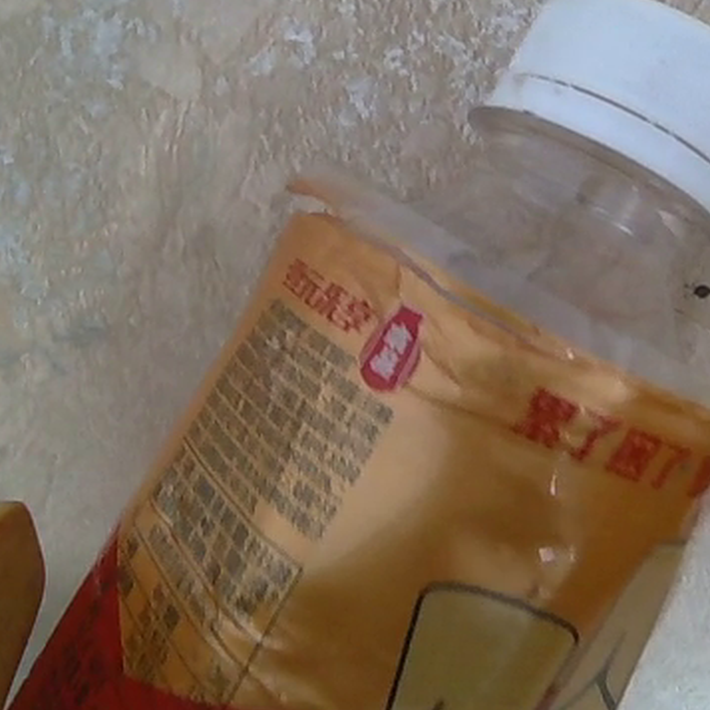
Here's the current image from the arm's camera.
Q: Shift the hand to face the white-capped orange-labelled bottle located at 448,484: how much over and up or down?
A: 0.1 inches right / 1.0 inches up
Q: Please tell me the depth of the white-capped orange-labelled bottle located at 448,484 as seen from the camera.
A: 2.7 inches
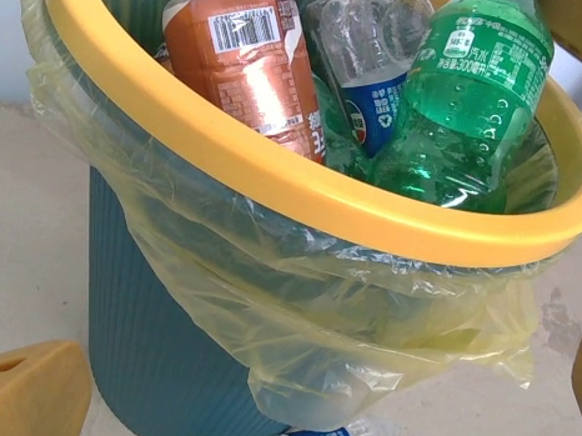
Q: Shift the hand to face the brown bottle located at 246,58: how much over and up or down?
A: 1.2 inches left / 1.2 inches up
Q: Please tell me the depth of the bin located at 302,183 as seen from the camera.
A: 5.3 inches
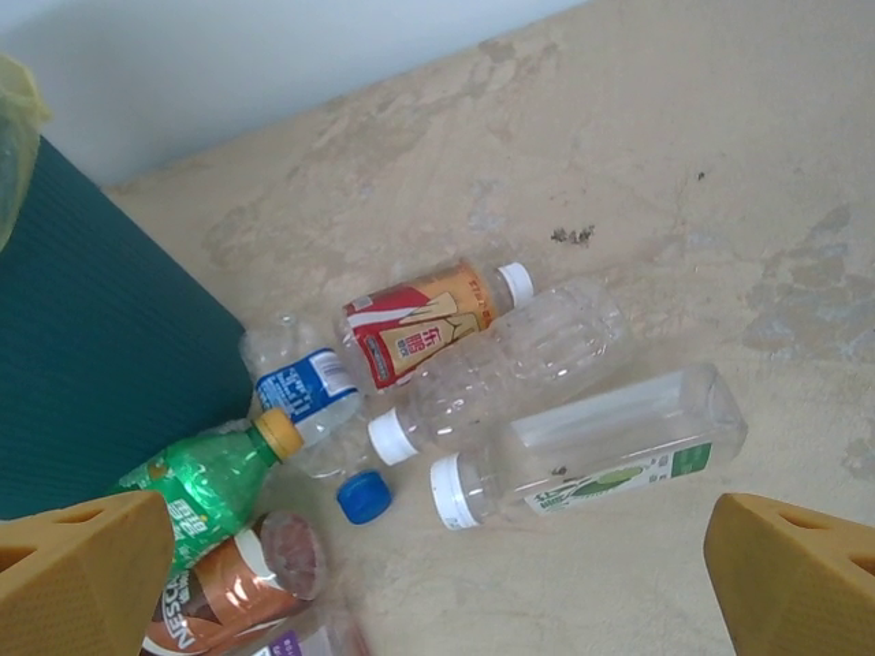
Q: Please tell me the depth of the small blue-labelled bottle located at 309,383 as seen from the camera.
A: 14.1 inches
